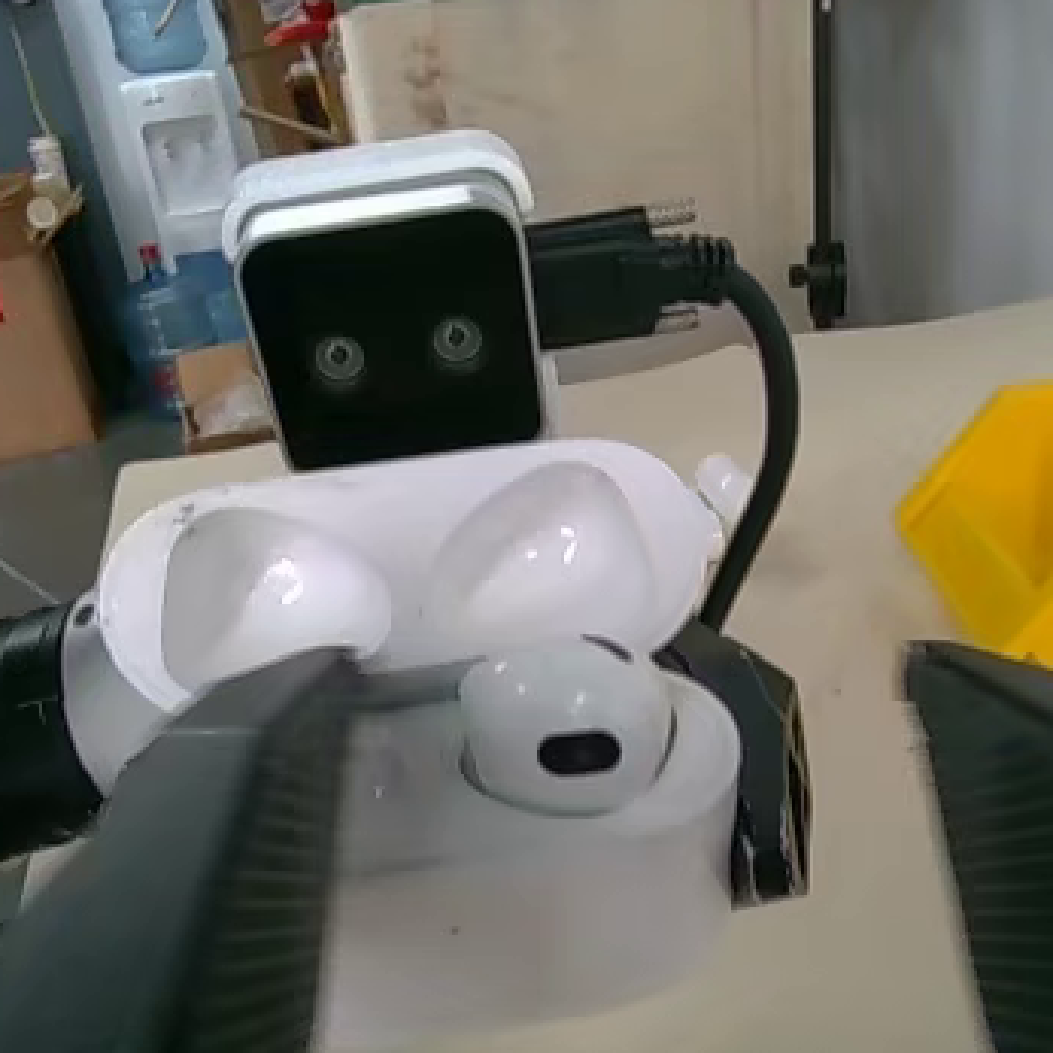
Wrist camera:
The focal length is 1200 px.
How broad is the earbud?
~1.6 centimeters
